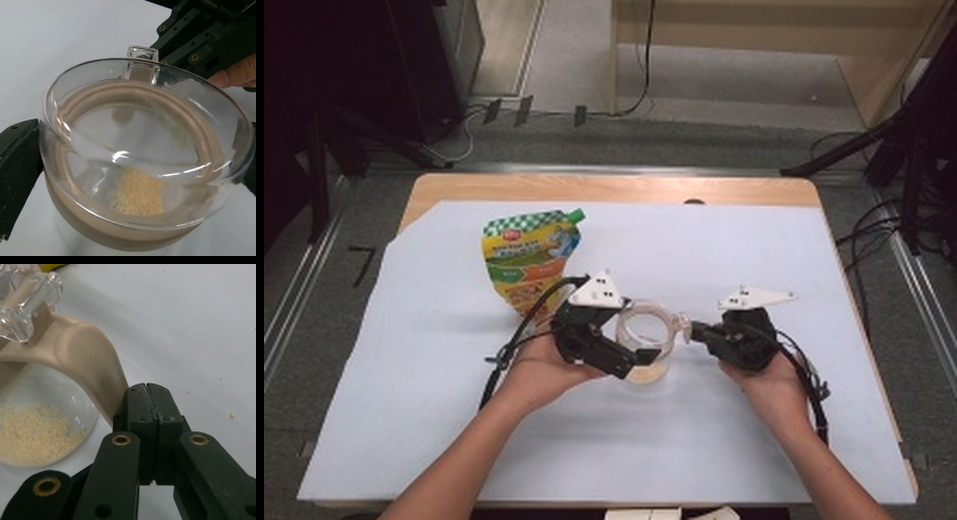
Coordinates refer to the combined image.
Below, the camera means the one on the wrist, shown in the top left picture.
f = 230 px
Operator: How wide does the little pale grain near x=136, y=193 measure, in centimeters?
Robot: 1.5cm
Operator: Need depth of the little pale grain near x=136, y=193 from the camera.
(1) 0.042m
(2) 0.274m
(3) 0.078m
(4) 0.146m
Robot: (3) 0.078m
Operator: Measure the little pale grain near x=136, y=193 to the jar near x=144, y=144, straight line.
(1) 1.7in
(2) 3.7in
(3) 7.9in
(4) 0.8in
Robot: (4) 0.8in
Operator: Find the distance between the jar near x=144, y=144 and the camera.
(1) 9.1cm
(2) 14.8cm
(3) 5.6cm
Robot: (1) 9.1cm
